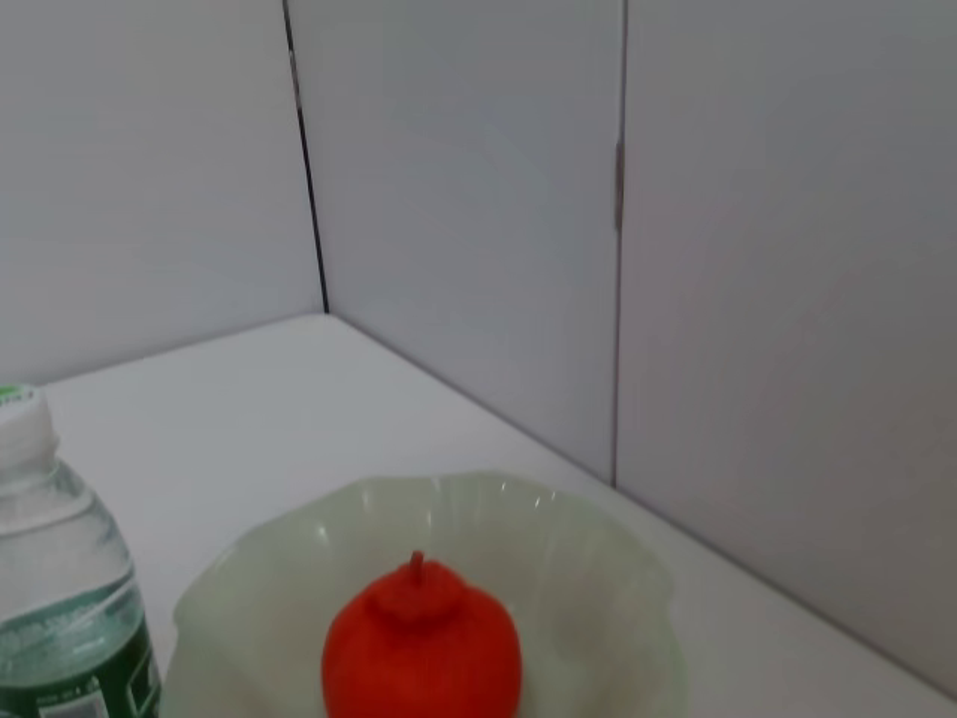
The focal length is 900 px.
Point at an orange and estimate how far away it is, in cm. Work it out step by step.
Position in the image: (422, 648)
Endpoints: (326, 634), (516, 634)
Size in pixels = 516 − 326 = 190 px
True size ≈ 8.0 cm
Depth = focal length × true size ÷ size in pixels = 900 × 8.0 ÷ 190 = 37.9 cm
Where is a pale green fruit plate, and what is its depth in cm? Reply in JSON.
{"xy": [598, 561], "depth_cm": 43.1}
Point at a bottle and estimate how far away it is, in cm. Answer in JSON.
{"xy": [60, 600], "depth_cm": 31.7}
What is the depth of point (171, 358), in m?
0.766
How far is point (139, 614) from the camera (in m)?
0.345
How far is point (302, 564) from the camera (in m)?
0.442
